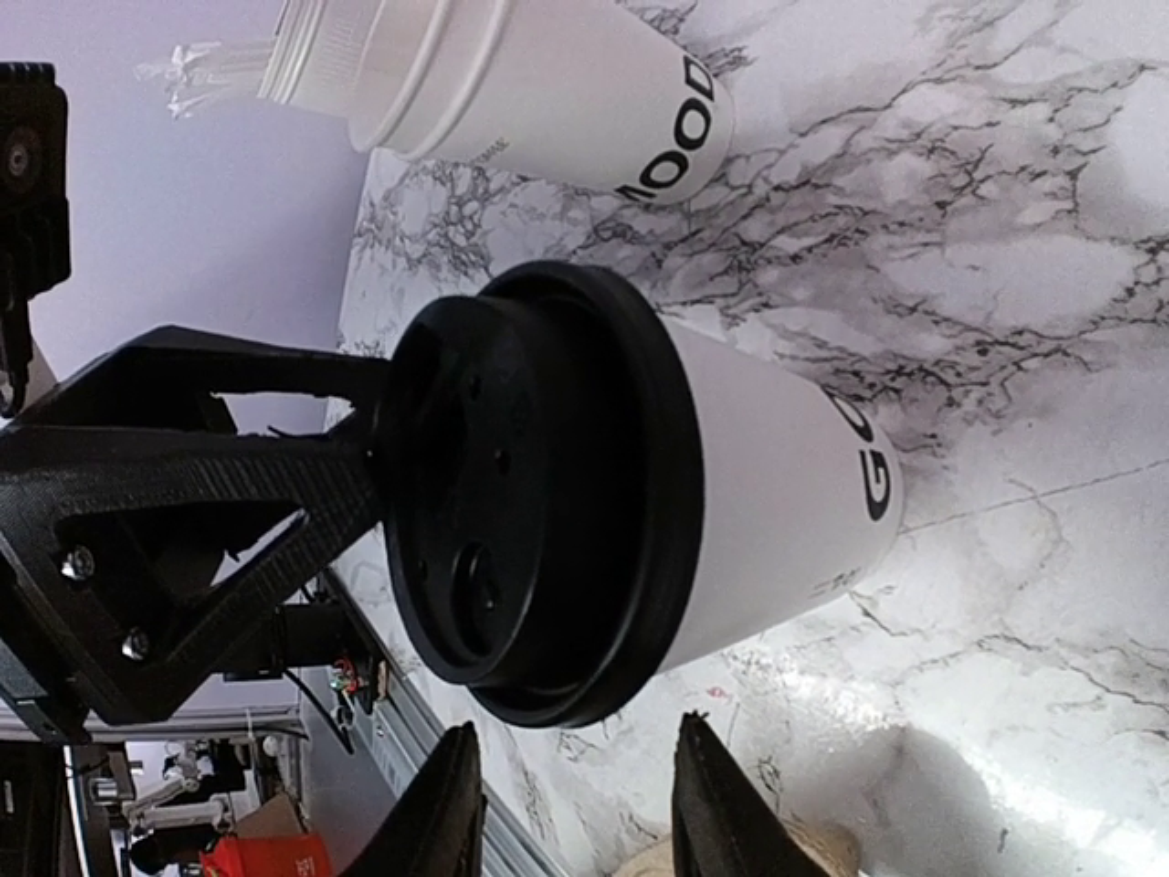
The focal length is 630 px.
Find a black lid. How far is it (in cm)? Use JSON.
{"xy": [541, 457], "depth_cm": 8.7}
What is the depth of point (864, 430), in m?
0.15
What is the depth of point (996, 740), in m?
0.13
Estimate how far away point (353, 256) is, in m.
0.64
